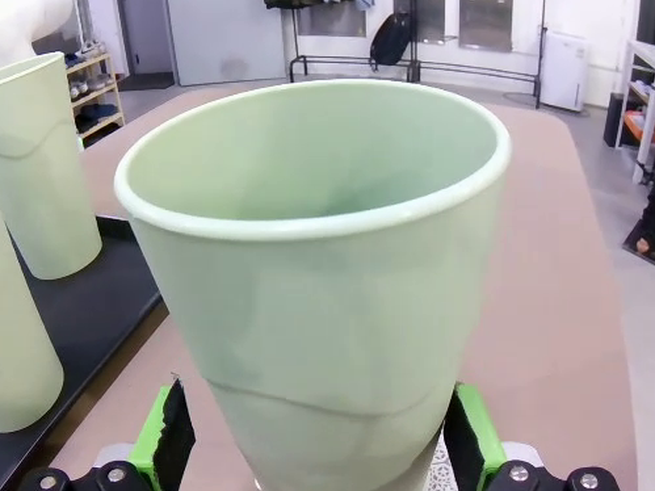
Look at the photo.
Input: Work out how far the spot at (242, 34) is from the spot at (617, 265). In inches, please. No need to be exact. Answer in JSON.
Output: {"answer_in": 136}
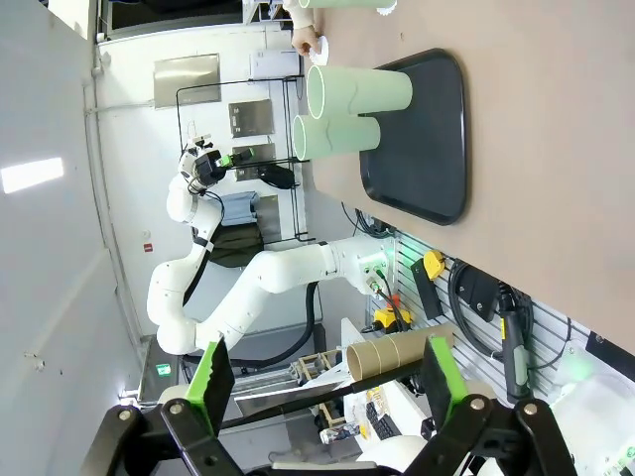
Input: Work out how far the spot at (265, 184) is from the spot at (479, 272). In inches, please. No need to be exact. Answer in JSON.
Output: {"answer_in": 157}
